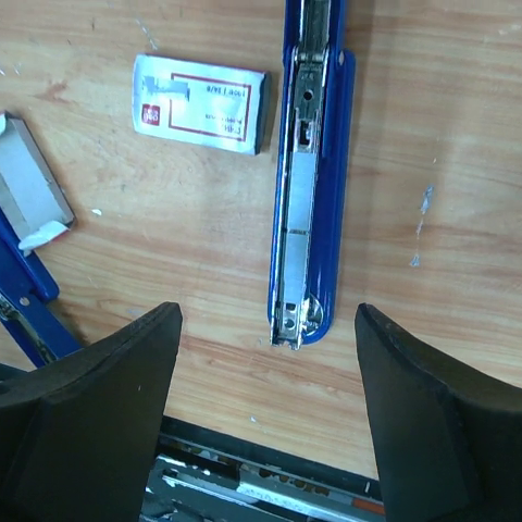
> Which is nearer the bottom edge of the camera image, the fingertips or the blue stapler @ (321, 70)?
the fingertips
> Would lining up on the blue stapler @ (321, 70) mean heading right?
yes
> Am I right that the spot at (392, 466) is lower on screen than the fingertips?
yes
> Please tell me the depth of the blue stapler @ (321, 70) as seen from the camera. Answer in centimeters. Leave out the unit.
17.6
